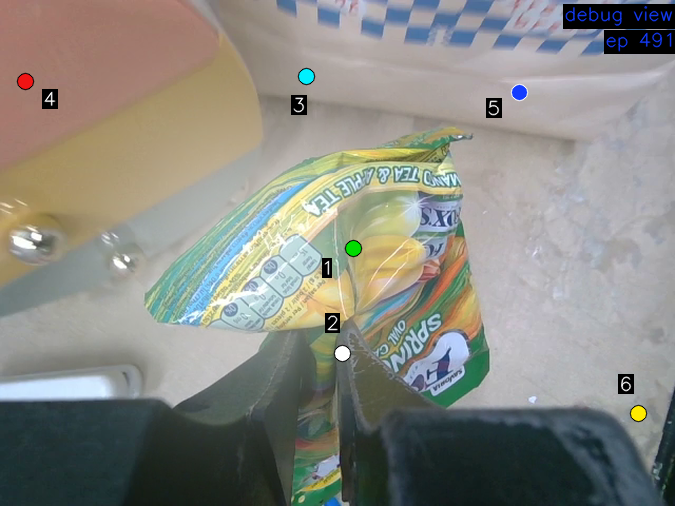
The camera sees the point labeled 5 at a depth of 0.26 m.
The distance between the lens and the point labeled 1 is 0.14 m.
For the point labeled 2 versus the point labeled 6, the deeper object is the point labeled 6.
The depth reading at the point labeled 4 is 0.12 m.
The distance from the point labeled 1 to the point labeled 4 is 0.11 m.
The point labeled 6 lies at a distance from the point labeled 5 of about 0.25 m.
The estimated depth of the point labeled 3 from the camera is 0.27 m.
